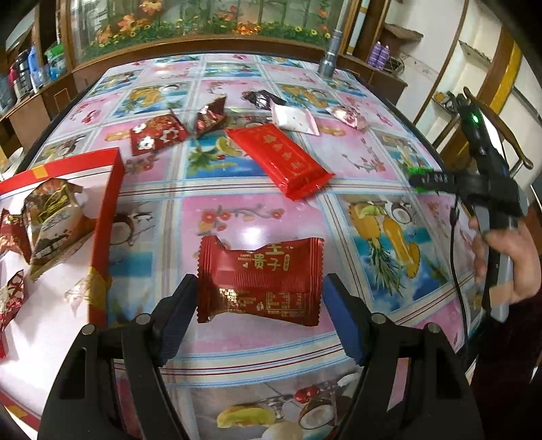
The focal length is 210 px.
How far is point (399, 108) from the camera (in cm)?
124.8
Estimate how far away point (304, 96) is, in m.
0.333
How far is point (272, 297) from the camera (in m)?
0.107
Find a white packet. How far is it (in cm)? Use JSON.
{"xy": [294, 118], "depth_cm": 24.0}
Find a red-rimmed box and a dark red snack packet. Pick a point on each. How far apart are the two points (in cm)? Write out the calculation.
Red-rimmed box: pixel (108, 203), depth ≈ 13.6 cm
Dark red snack packet: pixel (259, 279), depth ≈ 10.8 cm
Gap in the image plane ≈ 13.1 cm
Depth gap = 13.6 - 10.8 = 2.8 cm
Distance = √(gap in the image plane² + depth gap²) = √(13.1² + 2.8²) = 13.4 cm
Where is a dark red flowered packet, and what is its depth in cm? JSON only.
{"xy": [155, 133], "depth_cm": 19.3}
